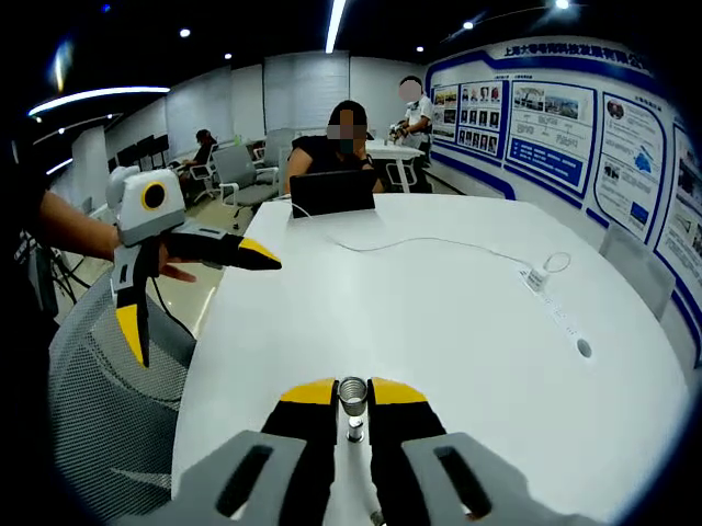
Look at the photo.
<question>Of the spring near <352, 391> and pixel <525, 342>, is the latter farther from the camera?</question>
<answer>yes</answer>
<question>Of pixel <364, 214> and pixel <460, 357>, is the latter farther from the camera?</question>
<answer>no</answer>
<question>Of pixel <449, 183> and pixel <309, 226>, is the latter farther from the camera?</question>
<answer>no</answer>
